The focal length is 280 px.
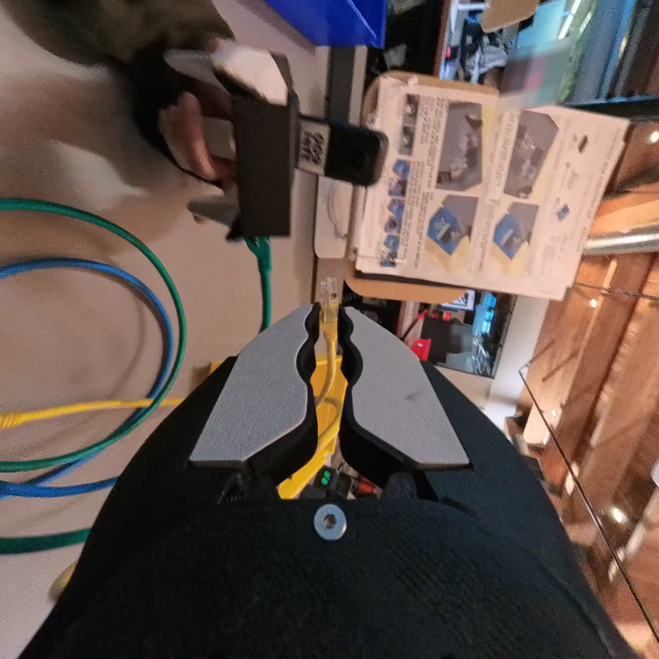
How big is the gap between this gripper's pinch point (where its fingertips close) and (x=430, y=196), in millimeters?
418

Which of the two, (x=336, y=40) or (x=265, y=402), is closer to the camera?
(x=265, y=402)

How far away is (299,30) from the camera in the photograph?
0.39m

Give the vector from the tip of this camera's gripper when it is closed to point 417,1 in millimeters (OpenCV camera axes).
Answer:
(646, -2402, 1885)

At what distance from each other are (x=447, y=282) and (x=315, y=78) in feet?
1.32

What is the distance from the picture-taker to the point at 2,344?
184mm

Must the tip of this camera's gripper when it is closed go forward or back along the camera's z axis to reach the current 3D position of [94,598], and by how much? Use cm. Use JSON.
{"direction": "back", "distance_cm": 10.1}

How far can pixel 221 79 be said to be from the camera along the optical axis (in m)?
0.13

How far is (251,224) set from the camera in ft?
0.43

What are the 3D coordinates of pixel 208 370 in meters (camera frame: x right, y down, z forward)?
(-0.156, 0.053, 0.356)

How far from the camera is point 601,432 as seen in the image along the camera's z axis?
11.987 feet

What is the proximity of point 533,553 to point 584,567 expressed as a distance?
6162mm

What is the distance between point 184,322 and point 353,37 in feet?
1.48

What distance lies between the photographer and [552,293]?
54.5cm

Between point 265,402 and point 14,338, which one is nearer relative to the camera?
point 265,402

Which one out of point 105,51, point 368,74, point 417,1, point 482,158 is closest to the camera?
point 105,51

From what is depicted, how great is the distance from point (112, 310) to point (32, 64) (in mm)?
164

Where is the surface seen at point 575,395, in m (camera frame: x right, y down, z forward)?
(4.134, 1.103, 4.641)

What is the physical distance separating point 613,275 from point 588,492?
10.330ft

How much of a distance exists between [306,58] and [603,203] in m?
5.62

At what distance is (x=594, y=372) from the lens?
4472 millimetres

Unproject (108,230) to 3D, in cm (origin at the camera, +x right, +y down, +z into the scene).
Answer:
(-16.8, -7.6, 21.1)

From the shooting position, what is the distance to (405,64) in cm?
173.5

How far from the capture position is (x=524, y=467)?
63mm

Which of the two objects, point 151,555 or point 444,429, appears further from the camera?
point 444,429

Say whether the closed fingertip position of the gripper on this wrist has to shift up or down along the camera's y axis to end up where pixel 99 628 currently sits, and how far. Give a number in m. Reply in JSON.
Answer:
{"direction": "down", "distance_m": 0.050}

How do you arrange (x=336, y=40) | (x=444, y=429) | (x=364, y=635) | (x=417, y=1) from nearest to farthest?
(x=364, y=635) < (x=444, y=429) < (x=336, y=40) < (x=417, y=1)
